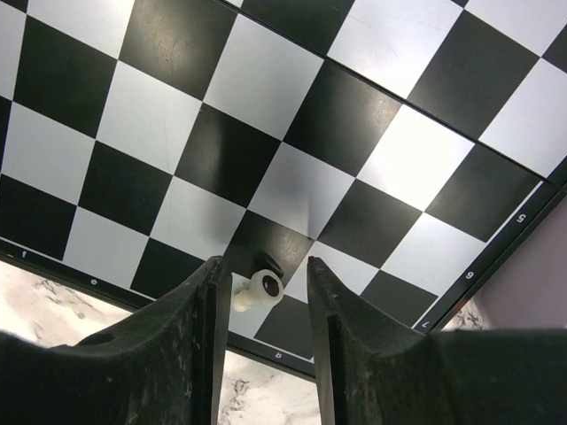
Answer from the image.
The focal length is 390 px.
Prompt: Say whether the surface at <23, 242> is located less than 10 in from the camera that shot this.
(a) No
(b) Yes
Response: (b)

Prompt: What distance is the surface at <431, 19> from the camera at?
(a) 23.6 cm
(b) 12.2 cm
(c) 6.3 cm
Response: (b)

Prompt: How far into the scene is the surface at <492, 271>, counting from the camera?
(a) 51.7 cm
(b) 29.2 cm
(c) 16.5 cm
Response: (c)

